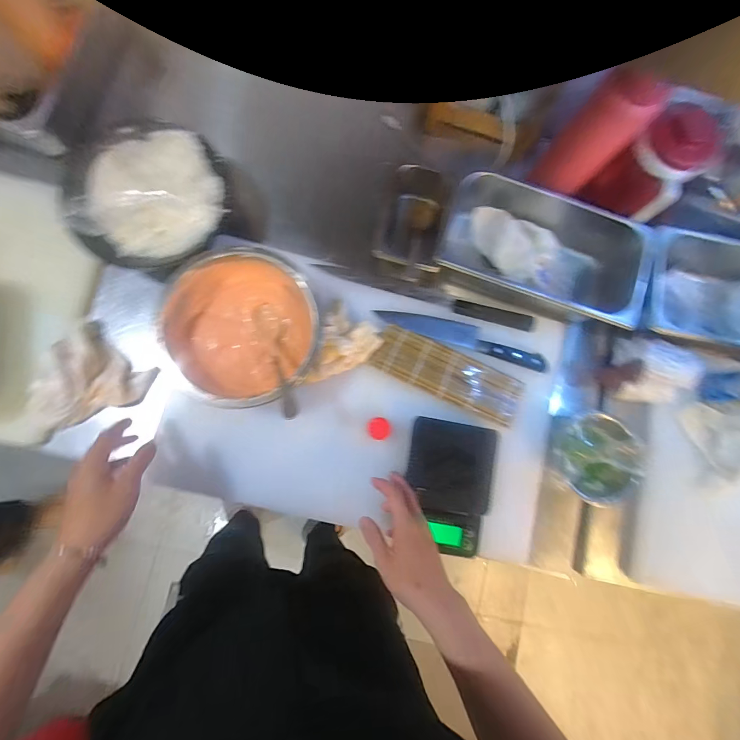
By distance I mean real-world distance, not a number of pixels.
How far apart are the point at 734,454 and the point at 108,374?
3.439 feet

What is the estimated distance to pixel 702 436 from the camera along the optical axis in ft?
2.17

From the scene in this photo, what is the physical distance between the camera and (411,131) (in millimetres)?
748

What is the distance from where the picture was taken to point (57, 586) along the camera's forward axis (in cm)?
37.0

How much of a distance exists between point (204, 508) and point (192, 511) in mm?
45

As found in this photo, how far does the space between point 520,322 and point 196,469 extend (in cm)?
59.1

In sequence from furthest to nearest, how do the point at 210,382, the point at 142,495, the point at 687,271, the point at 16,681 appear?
the point at 142,495 > the point at 687,271 > the point at 210,382 > the point at 16,681

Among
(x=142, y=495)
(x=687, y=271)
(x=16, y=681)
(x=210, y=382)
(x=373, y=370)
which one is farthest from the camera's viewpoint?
(x=142, y=495)

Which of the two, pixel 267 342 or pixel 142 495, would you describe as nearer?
pixel 267 342

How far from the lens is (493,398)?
616 millimetres

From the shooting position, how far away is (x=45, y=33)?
21.34 inches

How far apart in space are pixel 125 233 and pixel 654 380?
2.869ft

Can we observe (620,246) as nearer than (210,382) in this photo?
No

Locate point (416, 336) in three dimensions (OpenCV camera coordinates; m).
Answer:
(0.078, -0.057, 0.627)

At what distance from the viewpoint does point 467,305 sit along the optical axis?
67.4 centimetres

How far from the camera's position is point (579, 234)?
0.74 metres

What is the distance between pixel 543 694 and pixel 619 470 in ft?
5.49

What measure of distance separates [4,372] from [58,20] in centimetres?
53.6

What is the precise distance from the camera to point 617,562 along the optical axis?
0.65 metres

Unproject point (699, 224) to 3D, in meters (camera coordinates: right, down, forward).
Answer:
(0.628, -0.278, 0.708)

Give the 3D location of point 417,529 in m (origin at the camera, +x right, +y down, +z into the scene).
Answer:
(0.063, 0.209, 0.487)

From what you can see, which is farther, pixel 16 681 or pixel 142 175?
pixel 142 175

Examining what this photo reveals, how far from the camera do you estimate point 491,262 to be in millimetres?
656
